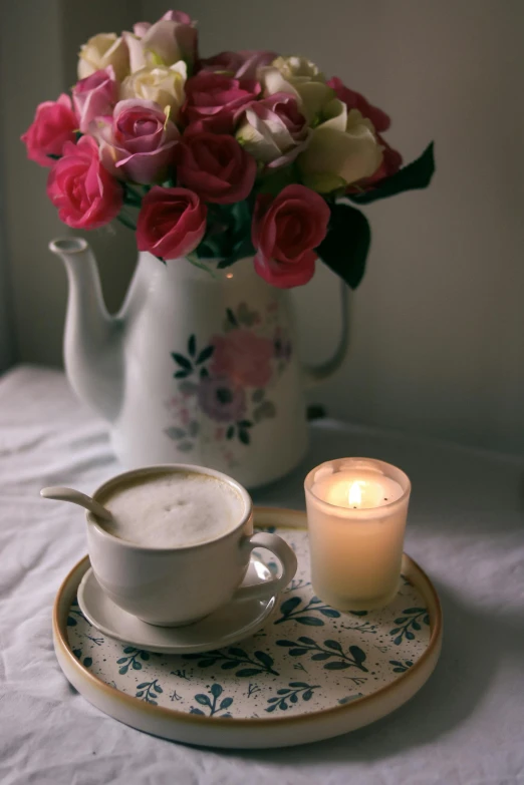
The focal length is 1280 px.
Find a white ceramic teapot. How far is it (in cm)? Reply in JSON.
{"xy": [191, 364], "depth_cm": 86.0}
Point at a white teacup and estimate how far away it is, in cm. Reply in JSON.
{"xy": [183, 566], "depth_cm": 69.0}
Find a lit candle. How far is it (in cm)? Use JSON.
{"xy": [356, 530], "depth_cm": 75.8}
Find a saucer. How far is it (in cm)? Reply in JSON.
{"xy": [179, 637], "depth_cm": 72.6}
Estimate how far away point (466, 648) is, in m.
0.751
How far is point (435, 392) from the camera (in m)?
1.069
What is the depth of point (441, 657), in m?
0.741
